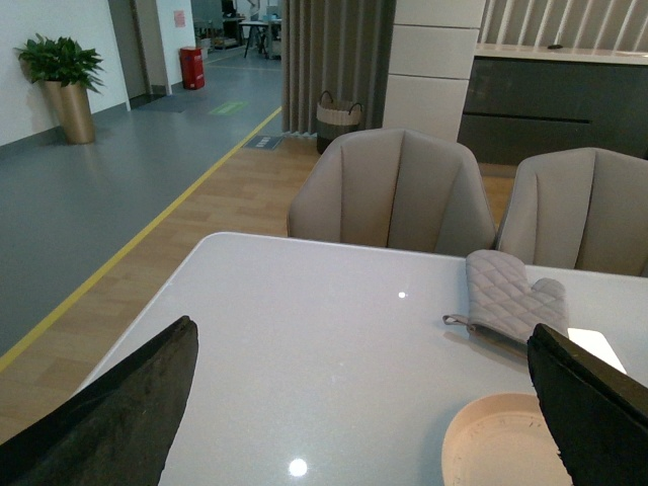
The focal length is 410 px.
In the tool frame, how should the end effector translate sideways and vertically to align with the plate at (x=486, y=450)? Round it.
17 centimetres right / 33 centimetres down
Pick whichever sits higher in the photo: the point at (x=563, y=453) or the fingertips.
The fingertips
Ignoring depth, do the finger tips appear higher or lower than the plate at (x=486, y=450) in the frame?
Higher
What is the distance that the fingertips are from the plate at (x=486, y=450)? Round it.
Roughly 42 centimetres
